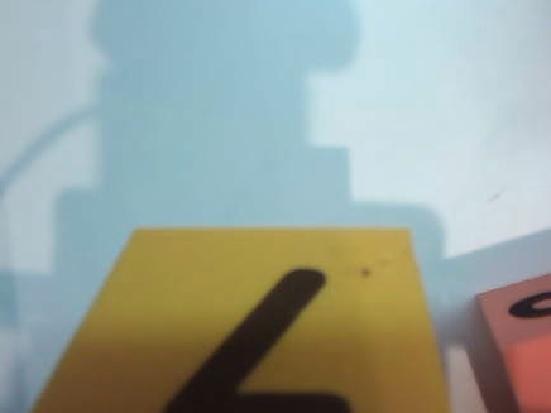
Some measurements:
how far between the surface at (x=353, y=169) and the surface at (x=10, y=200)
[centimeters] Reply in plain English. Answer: I get 11.8 centimeters.
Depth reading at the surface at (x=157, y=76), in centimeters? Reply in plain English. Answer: Close to 19.0 centimeters.
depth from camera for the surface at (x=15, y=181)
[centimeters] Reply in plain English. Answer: Roughly 20.4 centimeters from the viewpoint.
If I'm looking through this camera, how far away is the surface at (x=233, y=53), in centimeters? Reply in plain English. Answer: Somewhere near 18.3 centimeters.
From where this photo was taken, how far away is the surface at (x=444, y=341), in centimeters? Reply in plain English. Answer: The camera is 17.3 centimeters from the surface at (x=444, y=341).
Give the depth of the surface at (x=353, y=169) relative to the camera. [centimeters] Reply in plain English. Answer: 17.6 centimeters, roughly.
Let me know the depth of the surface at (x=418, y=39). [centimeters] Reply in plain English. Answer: About 16.9 centimeters from the camera.
